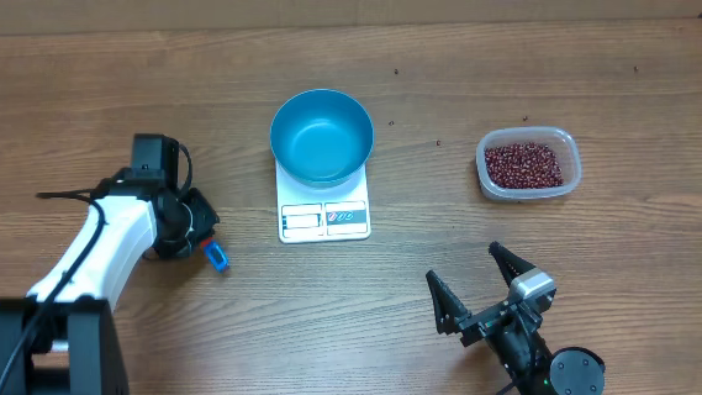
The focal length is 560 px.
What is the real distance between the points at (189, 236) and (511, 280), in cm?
44.0
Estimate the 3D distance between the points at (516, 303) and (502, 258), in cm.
6.0
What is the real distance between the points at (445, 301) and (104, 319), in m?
0.412
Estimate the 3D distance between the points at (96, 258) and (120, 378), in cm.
10.8
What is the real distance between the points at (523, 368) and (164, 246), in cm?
50.0
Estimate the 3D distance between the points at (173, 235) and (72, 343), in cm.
32.7
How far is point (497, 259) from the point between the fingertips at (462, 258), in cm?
5.3
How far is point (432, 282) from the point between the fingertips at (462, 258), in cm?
5.4
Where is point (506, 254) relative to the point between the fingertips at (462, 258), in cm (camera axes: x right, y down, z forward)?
5.4, -0.5, -1.1
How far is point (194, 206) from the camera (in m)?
0.803
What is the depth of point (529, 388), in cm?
65.9
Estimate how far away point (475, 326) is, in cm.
66.7
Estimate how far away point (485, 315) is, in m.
0.674
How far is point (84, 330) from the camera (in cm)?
43.4
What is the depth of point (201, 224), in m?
0.797
